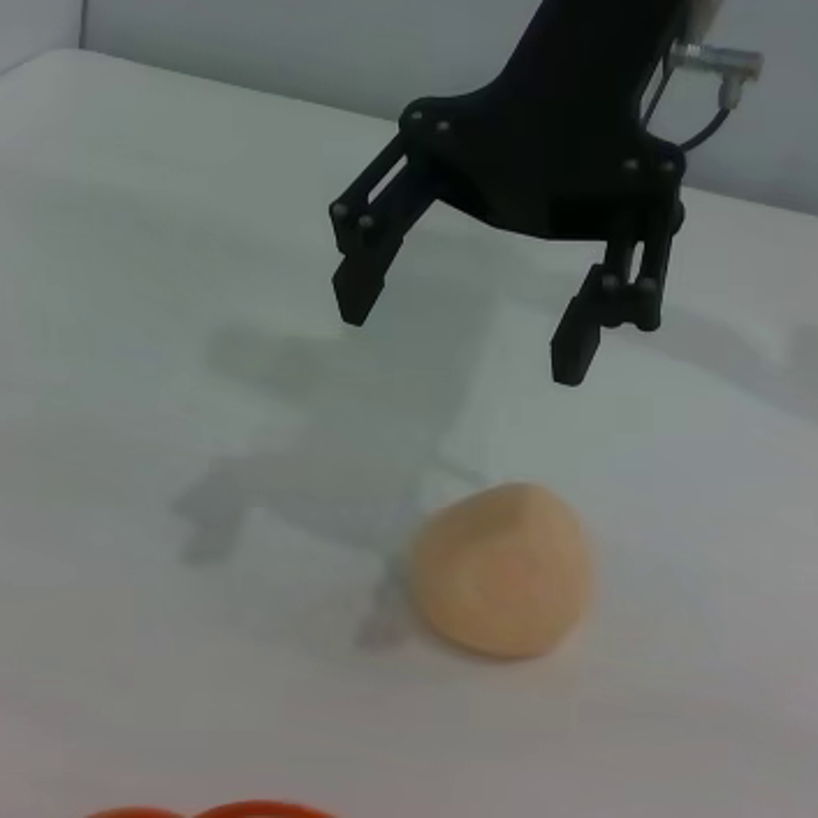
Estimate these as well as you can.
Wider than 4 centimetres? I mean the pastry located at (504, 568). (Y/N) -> Y
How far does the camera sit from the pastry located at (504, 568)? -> 44.4 centimetres
